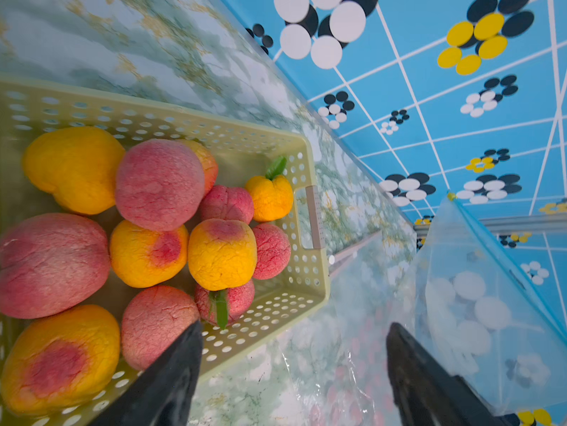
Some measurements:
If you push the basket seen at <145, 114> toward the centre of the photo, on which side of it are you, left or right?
left
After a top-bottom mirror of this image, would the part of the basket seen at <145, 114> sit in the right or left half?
left
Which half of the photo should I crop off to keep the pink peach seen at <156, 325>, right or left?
right
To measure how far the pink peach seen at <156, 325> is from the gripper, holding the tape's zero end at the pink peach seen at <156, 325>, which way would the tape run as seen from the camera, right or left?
right
